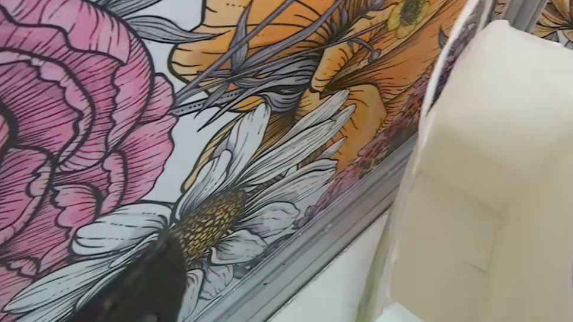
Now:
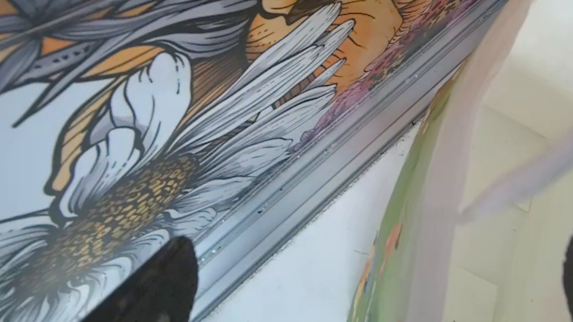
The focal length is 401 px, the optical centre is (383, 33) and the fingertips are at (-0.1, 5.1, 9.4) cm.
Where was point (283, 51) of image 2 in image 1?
[313, 119]
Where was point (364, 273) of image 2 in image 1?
[356, 316]
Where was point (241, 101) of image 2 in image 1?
[282, 154]
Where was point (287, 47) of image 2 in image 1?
[315, 117]
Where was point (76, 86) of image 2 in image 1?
[226, 114]
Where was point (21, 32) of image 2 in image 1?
[226, 78]
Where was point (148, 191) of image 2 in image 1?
[213, 217]
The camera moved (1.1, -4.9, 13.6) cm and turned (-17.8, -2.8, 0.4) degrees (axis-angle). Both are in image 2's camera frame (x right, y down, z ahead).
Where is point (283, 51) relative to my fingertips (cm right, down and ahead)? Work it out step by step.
In image 1: (313, 119)
Lens distortion: small, but non-square pixels can throw off triangulation
Estimated depth ≈ 21.3 cm
Right of the camera = (x - centre x) × depth / focal length = (283 - 383) × 21.3 / 401 = -5.3 cm
Down from the camera = (y - centre y) × depth / focal length = (51 - 33) × 21.3 / 401 = 1.0 cm
From the fingertips = (right, down, depth) - fingertips = (-5.3, 1.0, 21.3) - (-0.1, 5.1, 9.4) = (-5.2, -4.1, 11.9) cm
Would closing now pinch that exact spot? no
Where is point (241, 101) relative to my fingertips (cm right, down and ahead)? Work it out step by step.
In image 1: (282, 154)
Lens distortion: small, but non-square pixels can throw off triangulation
Estimated depth ≈ 22.4 cm
Right of the camera ≈ -7.9 cm
Down from the camera ≈ 3.6 cm
From the fingertips = (right, down, depth) - fingertips = (-7.9, 3.6, 22.4) - (-0.1, 5.1, 9.4) = (-7.8, -1.5, 13.0) cm
Would closing now pinch that exact spot? no
